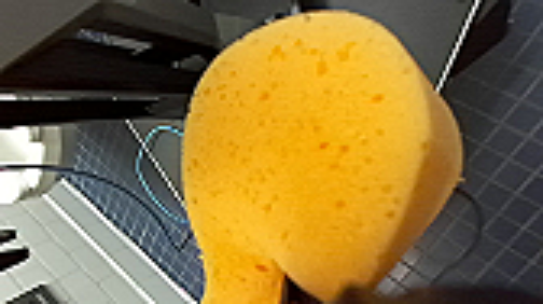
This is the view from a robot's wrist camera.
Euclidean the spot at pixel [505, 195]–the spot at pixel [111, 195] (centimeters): 121.7
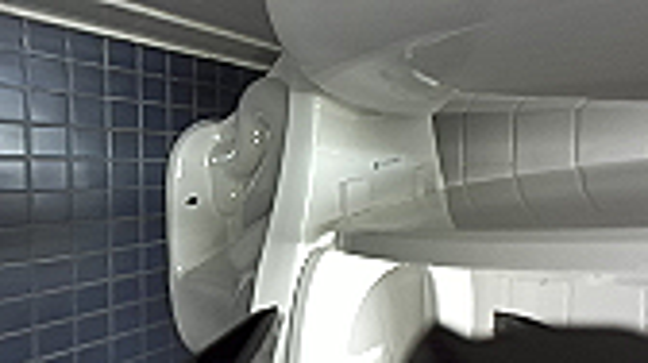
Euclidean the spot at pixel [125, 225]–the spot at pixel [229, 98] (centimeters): 33.8
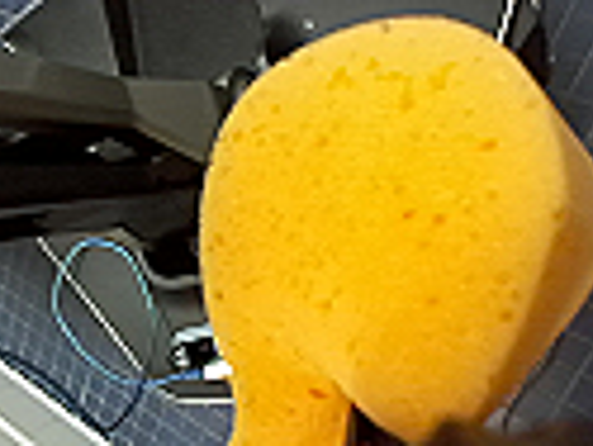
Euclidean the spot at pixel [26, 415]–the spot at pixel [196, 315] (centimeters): 84.4
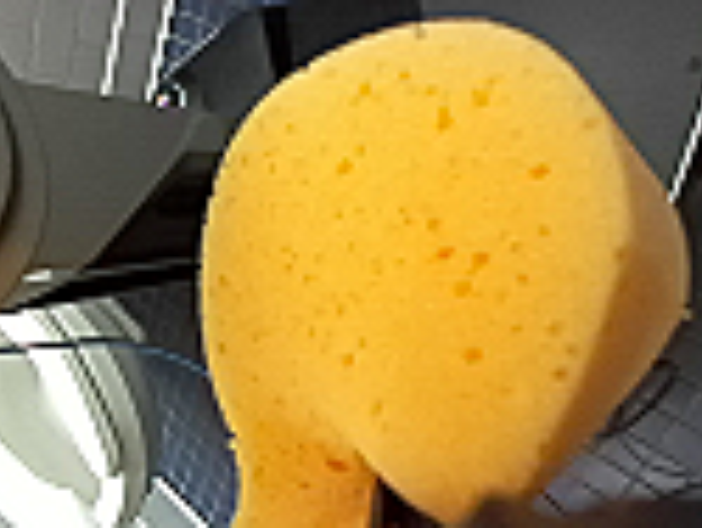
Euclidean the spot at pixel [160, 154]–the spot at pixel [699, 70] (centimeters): 37.7
